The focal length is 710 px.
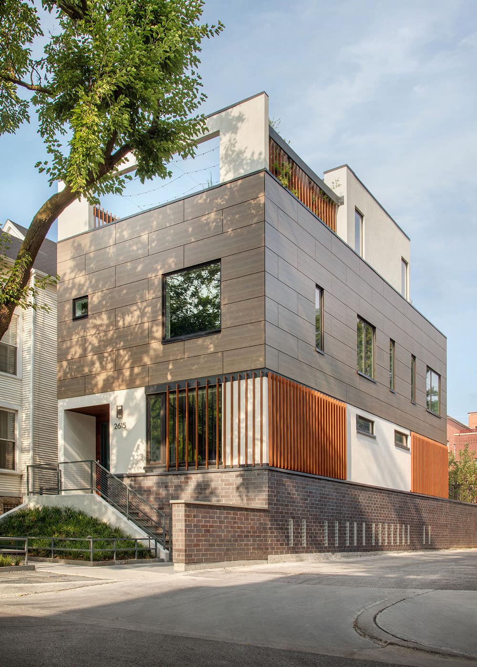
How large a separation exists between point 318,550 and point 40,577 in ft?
29.4

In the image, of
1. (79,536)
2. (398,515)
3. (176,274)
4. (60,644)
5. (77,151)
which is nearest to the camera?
(60,644)

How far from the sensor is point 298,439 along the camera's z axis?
60.7 feet

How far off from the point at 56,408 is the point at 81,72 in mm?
15226

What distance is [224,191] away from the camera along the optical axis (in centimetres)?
1900

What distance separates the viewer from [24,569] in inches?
508

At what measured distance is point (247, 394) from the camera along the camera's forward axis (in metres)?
17.5

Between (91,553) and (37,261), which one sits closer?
(91,553)

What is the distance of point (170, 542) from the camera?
689 inches

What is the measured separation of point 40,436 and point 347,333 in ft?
39.0

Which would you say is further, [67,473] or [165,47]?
[67,473]

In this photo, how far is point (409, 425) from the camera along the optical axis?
91.6 feet

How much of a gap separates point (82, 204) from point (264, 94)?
24.5 feet

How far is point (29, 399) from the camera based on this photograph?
2583cm

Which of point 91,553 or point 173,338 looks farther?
point 173,338

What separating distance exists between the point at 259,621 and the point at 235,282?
38.1 feet

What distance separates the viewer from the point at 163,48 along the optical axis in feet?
46.6

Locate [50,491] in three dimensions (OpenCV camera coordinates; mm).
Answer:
(-5512, 4625, 20719)

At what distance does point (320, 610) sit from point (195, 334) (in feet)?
37.8

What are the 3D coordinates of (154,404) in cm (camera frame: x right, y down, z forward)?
(-233, 196, 1959)

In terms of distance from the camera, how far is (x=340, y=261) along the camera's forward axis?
22625mm

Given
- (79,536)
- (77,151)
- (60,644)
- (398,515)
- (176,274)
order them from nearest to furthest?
(60,644)
(77,151)
(79,536)
(176,274)
(398,515)

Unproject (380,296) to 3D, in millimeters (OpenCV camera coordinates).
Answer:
(5218, -1346, 25922)
